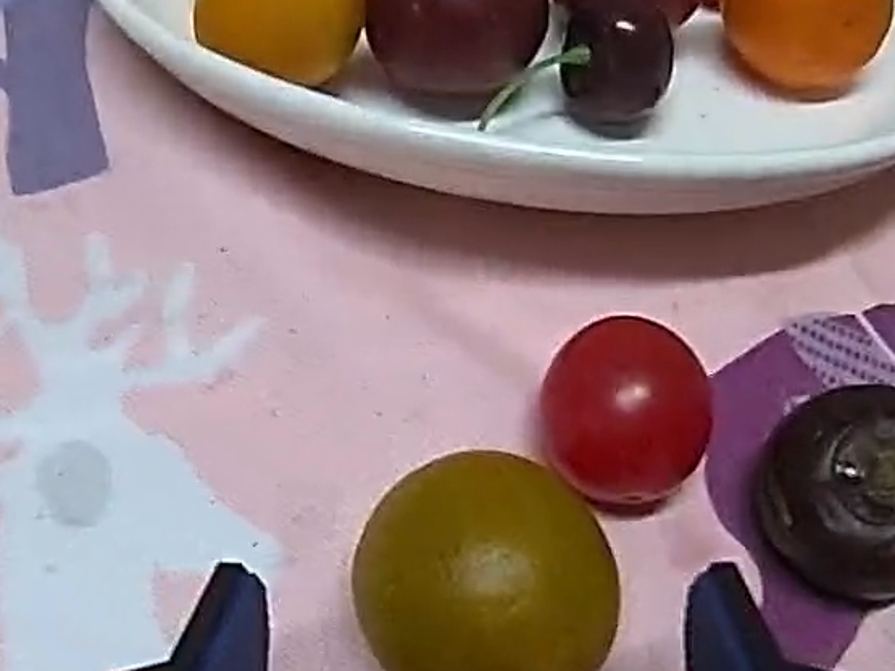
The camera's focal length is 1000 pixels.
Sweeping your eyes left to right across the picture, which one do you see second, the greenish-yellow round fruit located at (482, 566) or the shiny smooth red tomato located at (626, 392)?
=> The shiny smooth red tomato.
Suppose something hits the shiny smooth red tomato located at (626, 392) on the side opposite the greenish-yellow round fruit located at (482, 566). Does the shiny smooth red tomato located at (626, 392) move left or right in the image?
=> Left.
